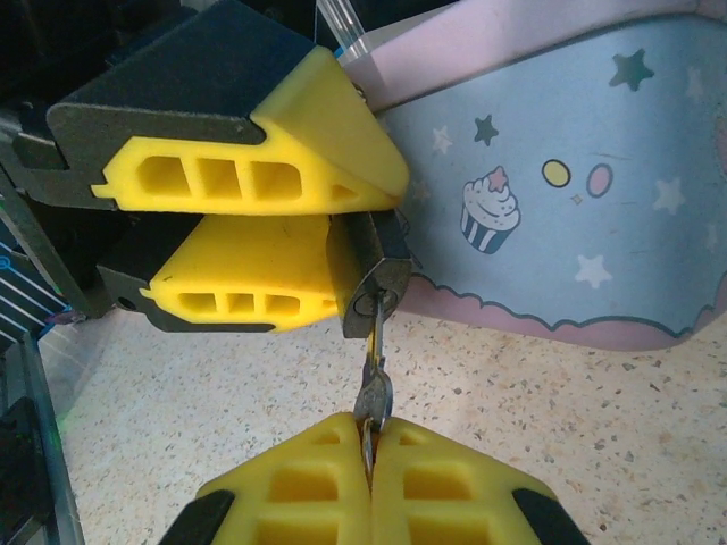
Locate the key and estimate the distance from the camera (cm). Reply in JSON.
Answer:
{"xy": [374, 392], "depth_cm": 8.8}

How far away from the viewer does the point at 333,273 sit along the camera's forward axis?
122 millimetres

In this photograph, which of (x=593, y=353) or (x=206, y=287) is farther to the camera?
(x=593, y=353)

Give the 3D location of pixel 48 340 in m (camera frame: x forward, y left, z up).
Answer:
(0.549, 0.395, -0.079)

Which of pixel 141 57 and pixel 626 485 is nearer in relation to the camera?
pixel 141 57

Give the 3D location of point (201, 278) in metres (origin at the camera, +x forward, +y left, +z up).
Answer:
(0.120, 0.044, 0.000)

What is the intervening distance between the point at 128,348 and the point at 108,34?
1.204 ft

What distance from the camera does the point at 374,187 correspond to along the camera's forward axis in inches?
3.93

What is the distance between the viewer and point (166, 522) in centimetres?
24.3

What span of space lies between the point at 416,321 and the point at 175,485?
0.561 ft

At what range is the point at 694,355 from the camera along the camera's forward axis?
0.16 meters

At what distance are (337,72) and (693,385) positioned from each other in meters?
0.16

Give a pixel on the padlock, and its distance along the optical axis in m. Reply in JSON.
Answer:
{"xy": [369, 288], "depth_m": 0.102}

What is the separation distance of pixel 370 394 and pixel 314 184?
0.05 metres

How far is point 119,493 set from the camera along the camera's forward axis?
280 millimetres

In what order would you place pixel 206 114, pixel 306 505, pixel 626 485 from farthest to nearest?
pixel 626 485, pixel 206 114, pixel 306 505

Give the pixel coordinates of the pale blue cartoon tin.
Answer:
[568, 193]

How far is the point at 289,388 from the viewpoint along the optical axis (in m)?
0.27

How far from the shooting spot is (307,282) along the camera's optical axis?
0.410ft

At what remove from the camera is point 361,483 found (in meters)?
0.07
